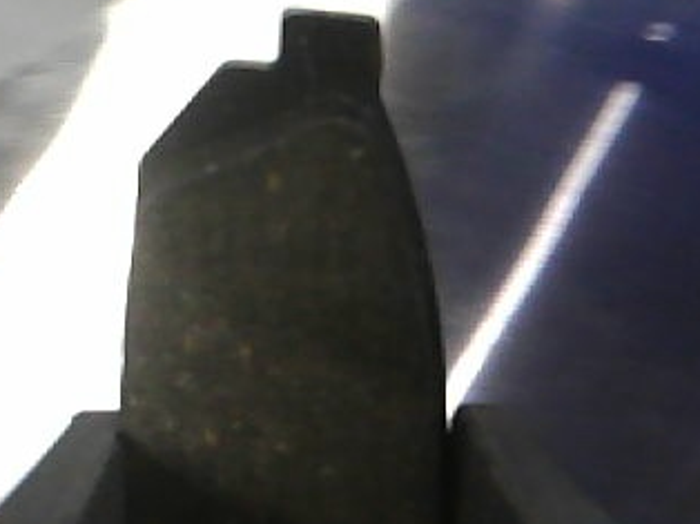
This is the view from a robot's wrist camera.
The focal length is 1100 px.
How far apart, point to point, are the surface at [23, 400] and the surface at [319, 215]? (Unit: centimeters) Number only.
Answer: 29.3
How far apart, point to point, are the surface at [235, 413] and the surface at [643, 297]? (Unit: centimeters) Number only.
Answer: 30.5
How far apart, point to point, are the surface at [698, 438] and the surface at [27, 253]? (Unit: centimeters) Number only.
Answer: 25.2
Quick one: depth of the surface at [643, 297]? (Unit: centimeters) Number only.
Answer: 39.8
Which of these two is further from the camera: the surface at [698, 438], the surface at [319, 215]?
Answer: surface at [698, 438]
